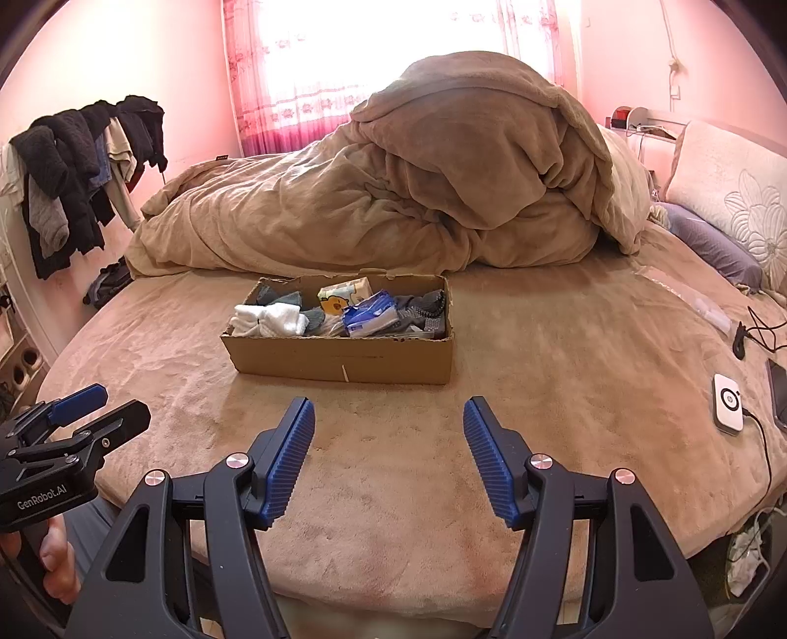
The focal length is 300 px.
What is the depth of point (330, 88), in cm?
207.1
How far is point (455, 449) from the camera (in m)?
0.253
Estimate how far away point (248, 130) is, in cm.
232.9
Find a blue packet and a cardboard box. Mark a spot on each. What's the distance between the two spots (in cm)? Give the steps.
Blue packet: at (375, 313), depth ≈ 30.6 cm
Cardboard box: at (381, 360), depth ≈ 29.8 cm
Gap in the image plane ≈ 4.7 cm
Depth gap = 30.6 − 29.8 = 0.8 cm
Distance = √(gap in the image plane² + depth gap²) = √(4.7² + 0.8²) = 4.8 cm
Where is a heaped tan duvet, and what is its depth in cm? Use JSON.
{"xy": [473, 158], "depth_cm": 34.5}
